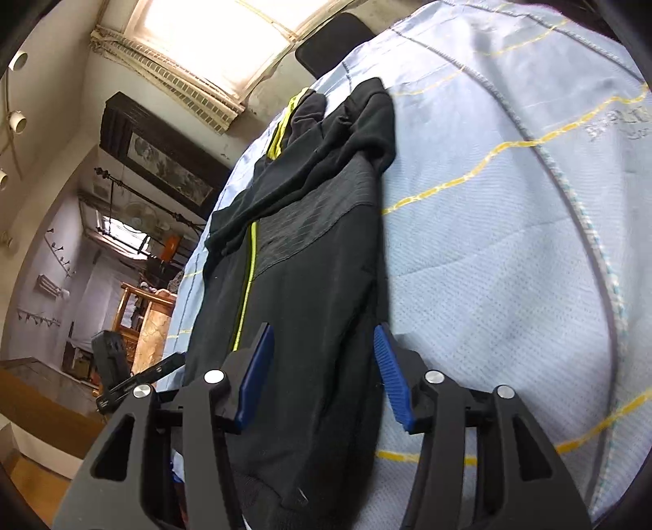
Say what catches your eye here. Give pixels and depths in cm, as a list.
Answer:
- blue cloth (509, 245): 9.8 cm

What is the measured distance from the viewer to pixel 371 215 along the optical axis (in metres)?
0.17

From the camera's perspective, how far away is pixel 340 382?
0.12 meters

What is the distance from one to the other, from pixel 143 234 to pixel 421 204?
363.1cm

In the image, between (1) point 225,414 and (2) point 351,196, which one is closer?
(1) point 225,414

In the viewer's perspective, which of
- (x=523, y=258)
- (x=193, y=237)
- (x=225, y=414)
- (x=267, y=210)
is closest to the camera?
(x=225, y=414)

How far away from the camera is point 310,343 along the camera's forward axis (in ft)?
0.52

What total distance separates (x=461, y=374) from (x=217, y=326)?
27.2 cm

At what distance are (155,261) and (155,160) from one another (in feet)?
7.03

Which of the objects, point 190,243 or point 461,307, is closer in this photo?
point 461,307

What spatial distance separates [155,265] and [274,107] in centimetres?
312.0

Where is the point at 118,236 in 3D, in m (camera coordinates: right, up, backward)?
(-3.016, 0.454, -2.772)

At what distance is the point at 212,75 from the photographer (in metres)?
1.15

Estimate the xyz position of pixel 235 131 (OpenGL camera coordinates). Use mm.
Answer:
(-621, 965, -1511)

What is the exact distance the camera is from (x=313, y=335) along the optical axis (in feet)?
0.52

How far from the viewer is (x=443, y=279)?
12.1 cm

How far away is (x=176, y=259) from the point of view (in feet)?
9.88

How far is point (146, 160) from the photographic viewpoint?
1.54m
